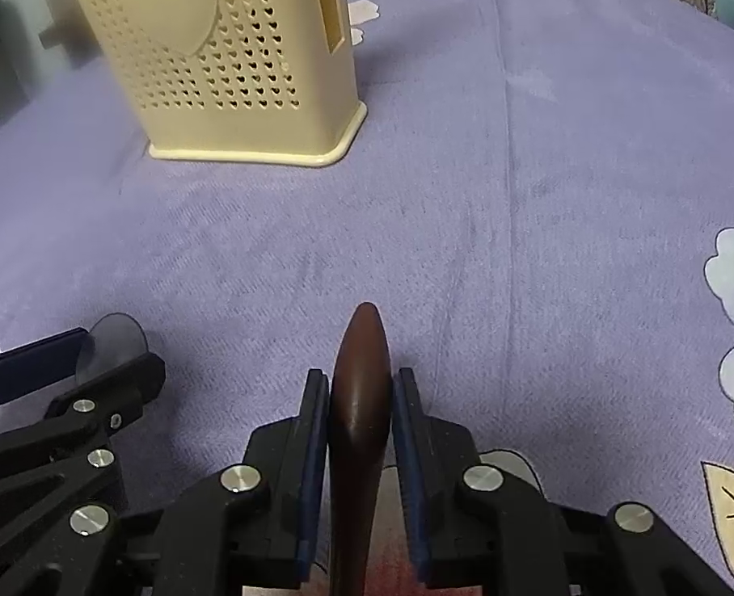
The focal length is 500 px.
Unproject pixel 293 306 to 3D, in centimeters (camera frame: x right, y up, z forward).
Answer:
(-2.9, -0.3, 19.6)

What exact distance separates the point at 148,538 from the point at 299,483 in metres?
0.03

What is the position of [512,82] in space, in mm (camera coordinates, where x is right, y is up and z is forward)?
(91, 131, 276)

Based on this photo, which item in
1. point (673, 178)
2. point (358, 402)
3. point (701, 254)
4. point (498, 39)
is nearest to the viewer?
point (358, 402)

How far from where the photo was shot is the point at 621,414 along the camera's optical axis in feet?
0.49

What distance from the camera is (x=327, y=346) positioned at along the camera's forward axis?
0.598 feet

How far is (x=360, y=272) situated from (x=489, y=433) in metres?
0.08

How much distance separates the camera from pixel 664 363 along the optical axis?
156 mm

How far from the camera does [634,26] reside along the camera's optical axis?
31.0cm

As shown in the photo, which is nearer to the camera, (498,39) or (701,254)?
(701,254)

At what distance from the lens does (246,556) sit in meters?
0.07

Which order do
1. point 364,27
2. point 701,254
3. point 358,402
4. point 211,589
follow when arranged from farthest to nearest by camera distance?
1. point 364,27
2. point 701,254
3. point 358,402
4. point 211,589

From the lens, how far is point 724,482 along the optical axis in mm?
125

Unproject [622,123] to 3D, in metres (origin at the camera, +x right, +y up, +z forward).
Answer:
(0.144, 0.095, 0.239)

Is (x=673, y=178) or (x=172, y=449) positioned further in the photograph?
(x=673, y=178)

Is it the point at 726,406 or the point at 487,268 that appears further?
the point at 487,268

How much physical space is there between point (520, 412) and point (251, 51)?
0.19m

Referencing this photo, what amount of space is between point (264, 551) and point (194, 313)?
0.15 meters

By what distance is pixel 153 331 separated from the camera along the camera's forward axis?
197 millimetres

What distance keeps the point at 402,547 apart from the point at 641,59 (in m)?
0.33

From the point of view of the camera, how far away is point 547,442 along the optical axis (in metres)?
0.15

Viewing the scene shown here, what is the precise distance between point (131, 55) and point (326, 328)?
182 millimetres

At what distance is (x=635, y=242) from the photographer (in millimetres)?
190
